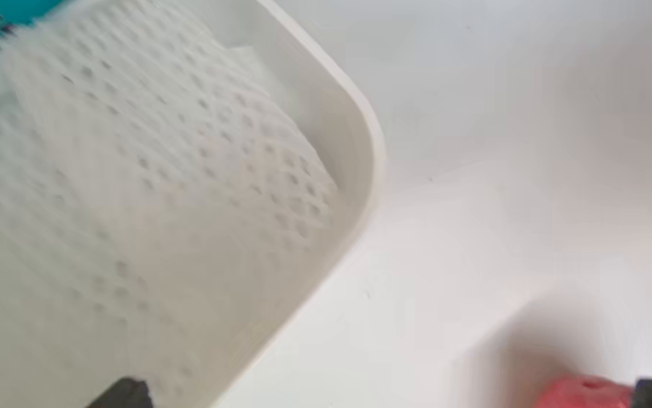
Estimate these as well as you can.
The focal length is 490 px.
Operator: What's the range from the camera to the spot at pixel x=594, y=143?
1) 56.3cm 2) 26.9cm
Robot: 2)
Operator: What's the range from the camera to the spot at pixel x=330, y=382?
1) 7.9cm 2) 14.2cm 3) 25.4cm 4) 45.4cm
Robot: 3)
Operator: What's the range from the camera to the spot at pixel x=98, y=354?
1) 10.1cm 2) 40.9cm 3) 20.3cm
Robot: 3)
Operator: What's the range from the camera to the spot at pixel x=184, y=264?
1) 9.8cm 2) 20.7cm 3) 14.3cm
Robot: 2)
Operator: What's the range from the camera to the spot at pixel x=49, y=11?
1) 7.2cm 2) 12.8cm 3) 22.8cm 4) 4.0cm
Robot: 3)
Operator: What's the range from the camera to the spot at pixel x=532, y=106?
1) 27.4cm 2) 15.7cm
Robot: 1)
